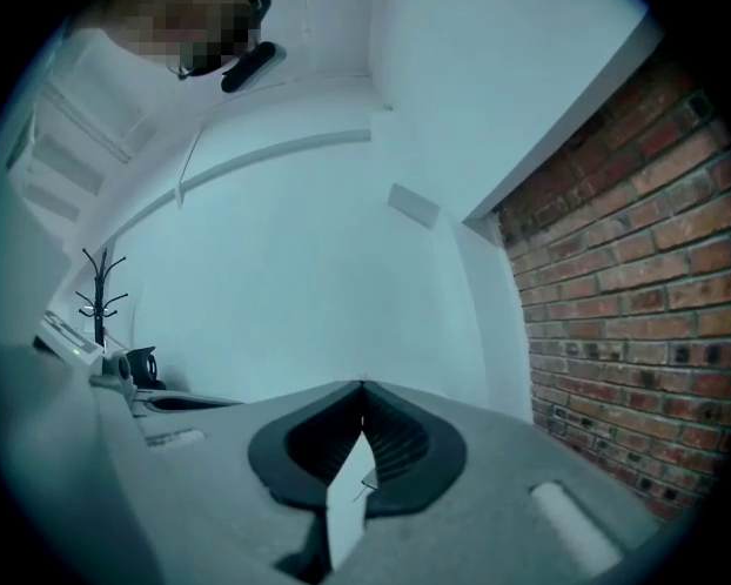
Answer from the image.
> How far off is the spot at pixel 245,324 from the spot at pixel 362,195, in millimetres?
Approximately 818 mm.
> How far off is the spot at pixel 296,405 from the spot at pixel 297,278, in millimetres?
Approximately 720 mm.
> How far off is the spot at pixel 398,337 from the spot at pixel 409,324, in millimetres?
Approximately 68 mm.
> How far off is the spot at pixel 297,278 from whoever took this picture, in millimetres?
Approximately 735 mm.
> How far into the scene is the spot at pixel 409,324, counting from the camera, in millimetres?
Approximately 708 mm.
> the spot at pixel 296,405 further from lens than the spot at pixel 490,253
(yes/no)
No.
